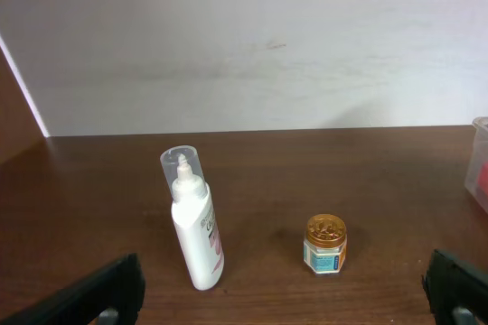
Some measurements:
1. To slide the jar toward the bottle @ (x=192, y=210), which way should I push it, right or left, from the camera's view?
left
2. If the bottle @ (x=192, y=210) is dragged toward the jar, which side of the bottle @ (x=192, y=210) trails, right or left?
left
